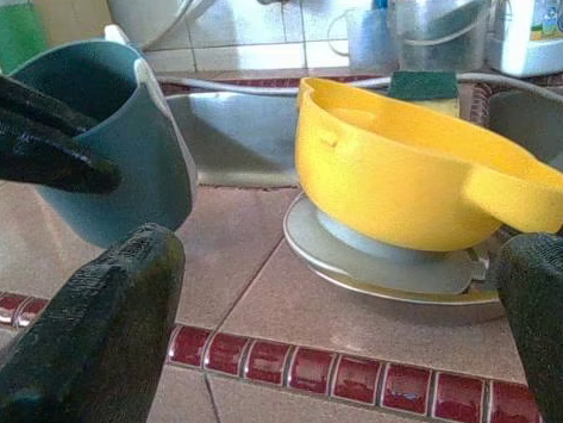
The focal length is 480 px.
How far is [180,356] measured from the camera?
227 mm

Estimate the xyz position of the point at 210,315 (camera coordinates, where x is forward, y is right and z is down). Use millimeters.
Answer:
(244, -36, 53)

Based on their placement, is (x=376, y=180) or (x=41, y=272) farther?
(x=41, y=272)

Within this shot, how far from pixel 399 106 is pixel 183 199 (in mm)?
132

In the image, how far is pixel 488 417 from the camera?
6.90 inches

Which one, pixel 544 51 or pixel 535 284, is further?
pixel 544 51

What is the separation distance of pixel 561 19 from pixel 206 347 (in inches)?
20.70

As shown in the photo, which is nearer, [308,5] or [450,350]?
[450,350]

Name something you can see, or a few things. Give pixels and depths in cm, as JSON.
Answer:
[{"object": "teal cup", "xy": [116, 142], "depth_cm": 21.5}]

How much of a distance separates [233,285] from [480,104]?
0.36 meters

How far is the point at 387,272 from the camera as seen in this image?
20.3cm

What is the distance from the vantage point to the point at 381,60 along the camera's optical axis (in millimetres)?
631

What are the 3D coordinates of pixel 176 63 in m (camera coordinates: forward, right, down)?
(0.815, -0.174, -0.247)

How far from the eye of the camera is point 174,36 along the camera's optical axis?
2.598ft

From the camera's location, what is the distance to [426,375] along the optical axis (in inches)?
7.55

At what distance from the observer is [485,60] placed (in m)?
0.56

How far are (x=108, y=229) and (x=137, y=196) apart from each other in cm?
2.4

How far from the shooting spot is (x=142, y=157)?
9.00 inches
